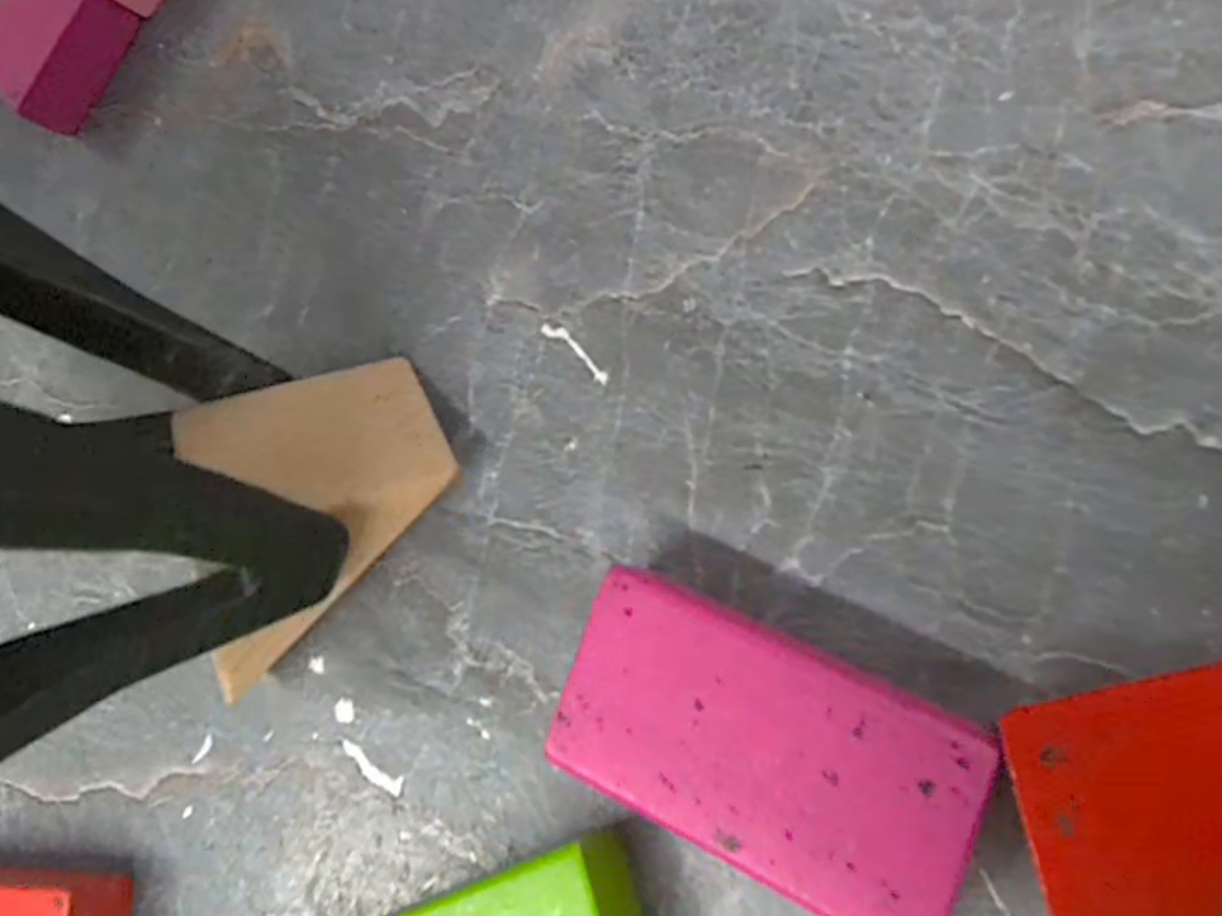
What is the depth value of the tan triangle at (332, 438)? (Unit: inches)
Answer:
8.1 inches.
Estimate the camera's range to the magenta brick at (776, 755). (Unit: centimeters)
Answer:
17.0 centimeters.
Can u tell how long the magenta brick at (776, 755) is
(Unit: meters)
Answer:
0.059 meters.
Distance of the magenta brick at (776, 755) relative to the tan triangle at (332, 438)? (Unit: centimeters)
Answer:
8.6 centimeters.
